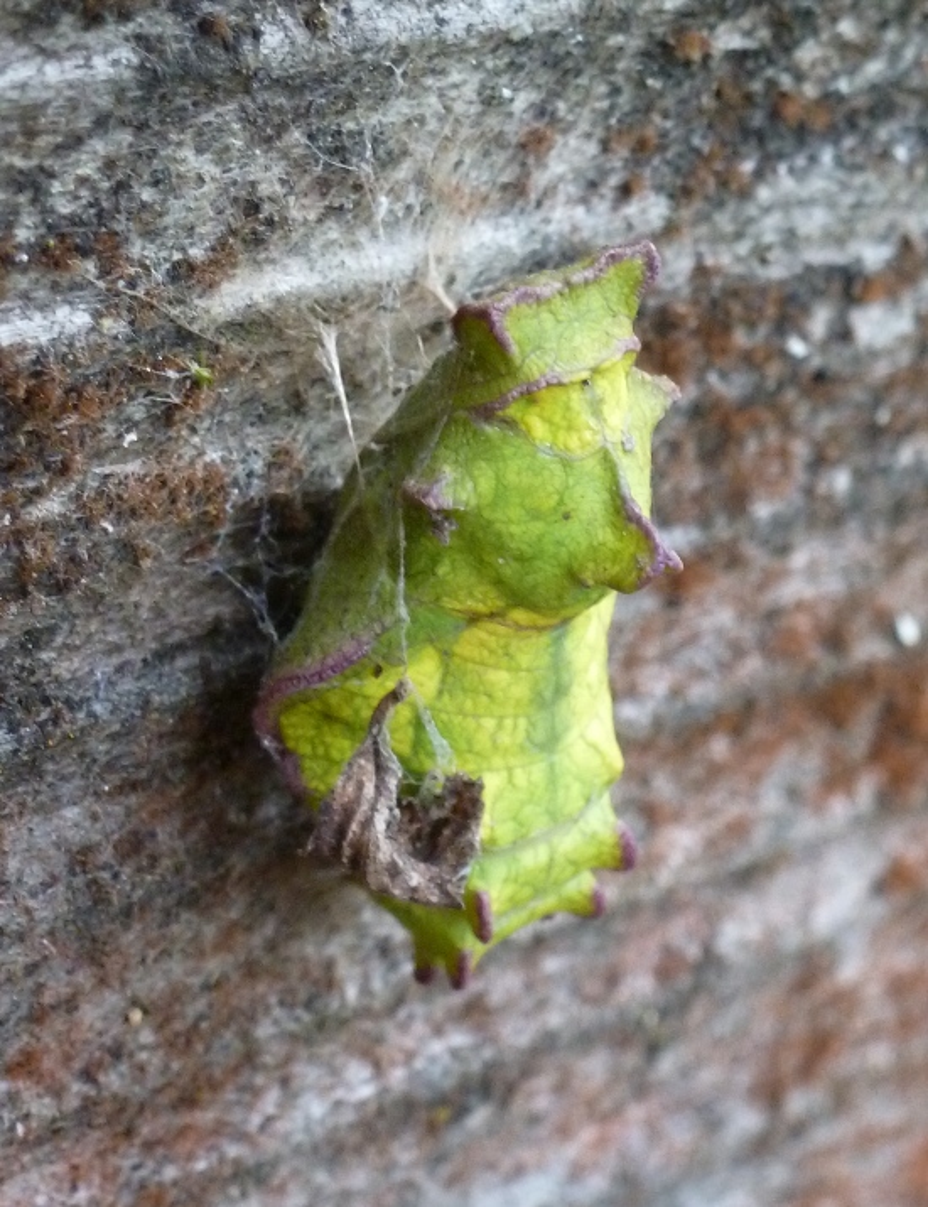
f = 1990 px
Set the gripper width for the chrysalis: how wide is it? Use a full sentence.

To grasp the chrysalis, the gripper must open about 0.4 inches.

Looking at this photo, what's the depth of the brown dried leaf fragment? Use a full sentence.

The distance from the camera to the brown dried leaf fragment is 3.0 inches.

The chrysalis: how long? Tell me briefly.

The maximum extent of the chrysalis is roughly 1.1 inches.

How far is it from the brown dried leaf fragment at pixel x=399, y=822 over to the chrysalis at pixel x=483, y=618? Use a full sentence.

The brown dried leaf fragment at pixel x=399, y=822 and the chrysalis at pixel x=483, y=618 are 0.3 inches apart.

